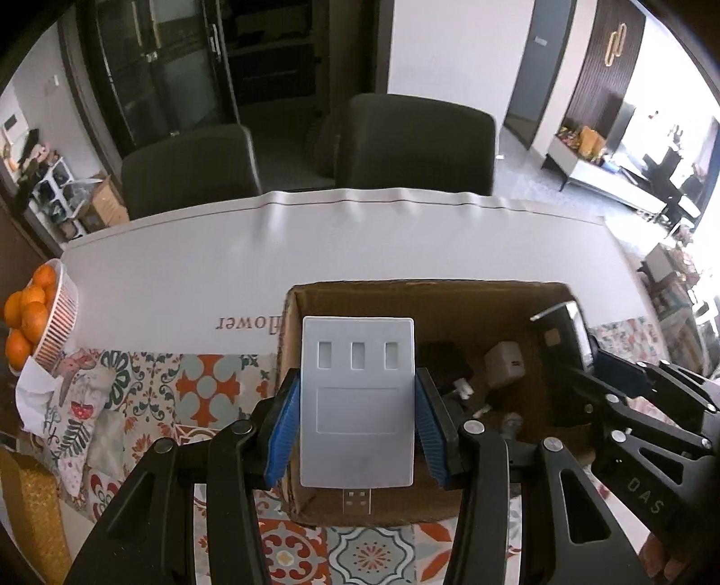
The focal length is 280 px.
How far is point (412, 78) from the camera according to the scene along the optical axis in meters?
0.87

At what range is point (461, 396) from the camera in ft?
0.78

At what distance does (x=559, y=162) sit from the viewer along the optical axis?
1.69 meters

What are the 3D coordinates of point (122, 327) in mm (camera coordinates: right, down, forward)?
(-373, 34, 323)

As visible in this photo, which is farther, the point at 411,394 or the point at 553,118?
the point at 553,118

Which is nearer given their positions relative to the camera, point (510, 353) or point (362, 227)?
point (510, 353)

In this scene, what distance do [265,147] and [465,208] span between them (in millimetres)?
1970

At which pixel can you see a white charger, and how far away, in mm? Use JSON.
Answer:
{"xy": [504, 365], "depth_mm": 257}

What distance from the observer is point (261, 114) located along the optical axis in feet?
7.28

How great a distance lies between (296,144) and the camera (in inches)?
72.51

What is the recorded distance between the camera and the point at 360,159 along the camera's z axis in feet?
1.87

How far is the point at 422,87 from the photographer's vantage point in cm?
90.9

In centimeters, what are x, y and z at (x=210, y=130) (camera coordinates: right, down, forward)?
(-28.8, -34.5, 40.7)

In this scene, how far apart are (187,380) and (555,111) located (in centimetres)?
299.0

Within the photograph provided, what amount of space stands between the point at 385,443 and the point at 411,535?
225 millimetres

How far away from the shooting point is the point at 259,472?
6.0cm

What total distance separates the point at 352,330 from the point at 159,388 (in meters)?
0.32
